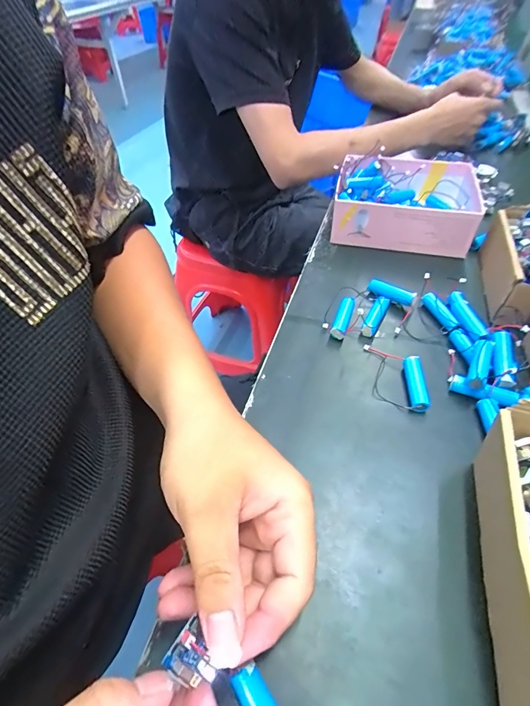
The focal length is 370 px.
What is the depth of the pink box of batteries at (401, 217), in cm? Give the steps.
Edges: (334, 197), (484, 212)
True size ≈ 19.5 cm
Size in the image = √((484 - 334)² + (212 - 197)²) = 151 px
Distance = focal length × true size / size in the image = 370 × 19.5 / 151 = 47.8 cm
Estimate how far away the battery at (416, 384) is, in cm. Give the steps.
Edges: (410, 356), (421, 413)
True size ≈ 5.0 cm
Size in the image = √((421 - 410)² + (413 - 356)²) = 58 px
Distance = focal length × true size / size in the image = 370 × 5.0 / 58 = 31.9 cm
